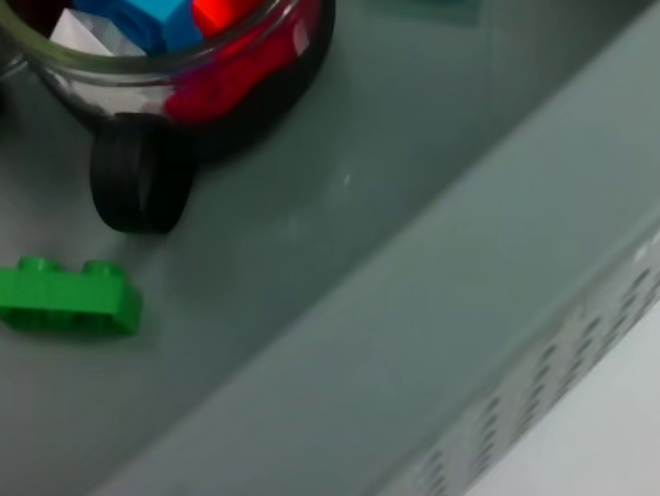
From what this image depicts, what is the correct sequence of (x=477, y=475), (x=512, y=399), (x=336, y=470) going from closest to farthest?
(x=336, y=470) → (x=512, y=399) → (x=477, y=475)

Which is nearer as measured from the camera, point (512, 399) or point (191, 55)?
point (512, 399)

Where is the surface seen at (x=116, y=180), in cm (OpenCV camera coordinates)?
(-4.4, -1.4, 19.2)

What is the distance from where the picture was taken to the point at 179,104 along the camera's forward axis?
200 millimetres

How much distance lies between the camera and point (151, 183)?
0.654 feet

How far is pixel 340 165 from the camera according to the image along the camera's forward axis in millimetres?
230

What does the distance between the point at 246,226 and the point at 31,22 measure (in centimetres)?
6.8

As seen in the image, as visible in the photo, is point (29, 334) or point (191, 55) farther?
point (29, 334)

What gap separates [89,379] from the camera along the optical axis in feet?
0.71

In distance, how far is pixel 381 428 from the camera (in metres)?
0.05

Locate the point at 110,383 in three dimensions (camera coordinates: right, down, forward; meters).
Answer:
(-0.051, 0.032, 0.216)

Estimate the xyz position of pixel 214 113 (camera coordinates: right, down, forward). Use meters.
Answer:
(-0.026, -0.030, 0.207)

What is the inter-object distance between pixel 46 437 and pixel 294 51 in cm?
10.4

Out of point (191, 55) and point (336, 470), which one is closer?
point (336, 470)

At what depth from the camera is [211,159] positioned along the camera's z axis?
0.749 ft

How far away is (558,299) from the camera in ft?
0.17

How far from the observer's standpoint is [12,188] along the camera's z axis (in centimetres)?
23.9

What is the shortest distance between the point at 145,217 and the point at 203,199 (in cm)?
3.4

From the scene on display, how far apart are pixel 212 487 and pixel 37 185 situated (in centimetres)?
20.1

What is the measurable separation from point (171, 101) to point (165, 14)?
0.02m

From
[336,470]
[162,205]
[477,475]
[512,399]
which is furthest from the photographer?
[162,205]

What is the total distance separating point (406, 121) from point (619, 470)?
3.80 inches

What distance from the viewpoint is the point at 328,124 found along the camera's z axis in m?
0.23
